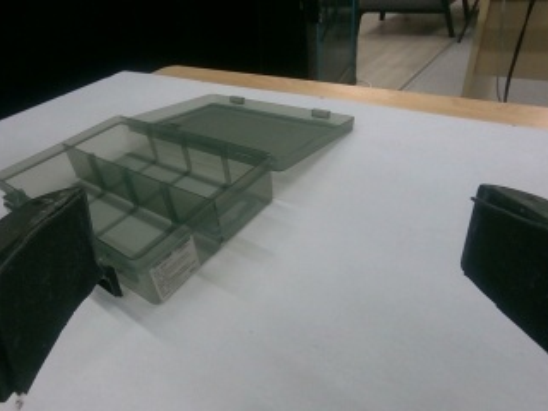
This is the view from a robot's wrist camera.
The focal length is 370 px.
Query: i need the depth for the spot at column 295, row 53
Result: 148.3 cm
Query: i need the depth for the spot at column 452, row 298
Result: 21.1 cm
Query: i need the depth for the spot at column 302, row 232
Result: 26.8 cm
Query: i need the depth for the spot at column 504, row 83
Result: 135.9 cm
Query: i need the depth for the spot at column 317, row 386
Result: 17.8 cm
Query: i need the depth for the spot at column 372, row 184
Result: 30.7 cm
